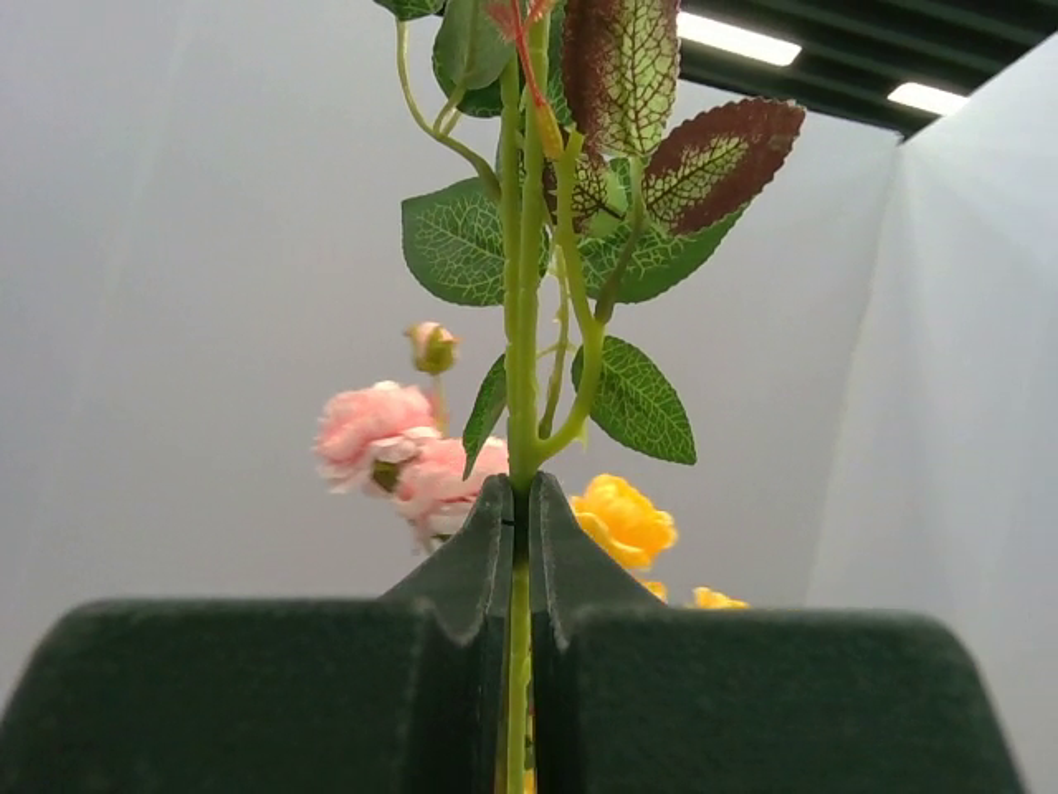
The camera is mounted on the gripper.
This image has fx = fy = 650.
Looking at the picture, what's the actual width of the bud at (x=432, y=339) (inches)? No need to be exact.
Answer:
1in
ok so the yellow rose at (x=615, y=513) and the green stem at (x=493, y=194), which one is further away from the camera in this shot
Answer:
The yellow rose
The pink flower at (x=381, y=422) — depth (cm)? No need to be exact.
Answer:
36cm
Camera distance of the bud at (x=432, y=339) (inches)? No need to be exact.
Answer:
15in
